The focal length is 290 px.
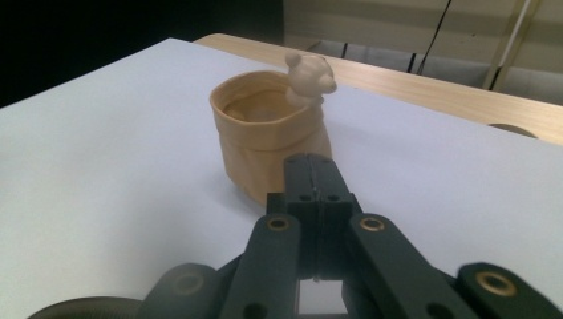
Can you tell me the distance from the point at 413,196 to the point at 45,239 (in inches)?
11.03

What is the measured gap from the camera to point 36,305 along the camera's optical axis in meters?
0.182

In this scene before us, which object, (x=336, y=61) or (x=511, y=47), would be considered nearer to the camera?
(x=336, y=61)

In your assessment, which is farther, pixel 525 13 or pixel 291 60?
pixel 525 13

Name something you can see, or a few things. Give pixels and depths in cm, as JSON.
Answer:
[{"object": "pot", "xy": [266, 142], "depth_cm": 17.1}]

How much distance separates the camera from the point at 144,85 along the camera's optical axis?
403mm

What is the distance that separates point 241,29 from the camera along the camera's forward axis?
110.8 cm

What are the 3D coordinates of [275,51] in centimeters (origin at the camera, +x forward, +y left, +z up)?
(49.1, 0.9, 18.3)

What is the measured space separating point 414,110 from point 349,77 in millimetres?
132

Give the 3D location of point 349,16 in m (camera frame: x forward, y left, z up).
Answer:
(1.407, -0.337, 0.697)

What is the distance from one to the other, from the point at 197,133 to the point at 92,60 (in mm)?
645

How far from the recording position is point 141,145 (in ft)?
0.977

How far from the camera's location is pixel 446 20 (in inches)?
45.61

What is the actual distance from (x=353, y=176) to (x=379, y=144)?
47mm

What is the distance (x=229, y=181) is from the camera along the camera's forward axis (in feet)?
0.798

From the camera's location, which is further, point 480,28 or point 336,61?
point 480,28

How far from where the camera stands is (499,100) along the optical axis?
31.8 cm

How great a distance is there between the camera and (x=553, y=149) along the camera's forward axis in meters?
0.226
